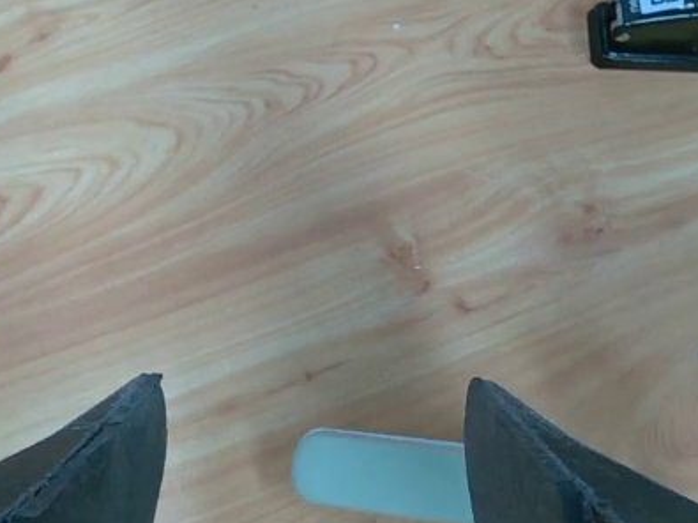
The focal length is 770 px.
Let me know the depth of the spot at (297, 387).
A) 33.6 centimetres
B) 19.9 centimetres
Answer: A) 33.6 centimetres
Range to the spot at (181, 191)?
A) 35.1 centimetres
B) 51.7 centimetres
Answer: A) 35.1 centimetres
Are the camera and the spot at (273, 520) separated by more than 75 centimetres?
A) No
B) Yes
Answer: A) No
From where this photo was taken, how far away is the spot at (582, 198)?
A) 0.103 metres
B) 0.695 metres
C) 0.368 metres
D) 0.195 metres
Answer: C) 0.368 metres
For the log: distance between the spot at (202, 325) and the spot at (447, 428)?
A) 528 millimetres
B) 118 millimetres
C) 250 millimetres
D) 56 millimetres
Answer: B) 118 millimetres
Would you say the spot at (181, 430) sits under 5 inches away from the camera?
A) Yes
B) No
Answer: B) No
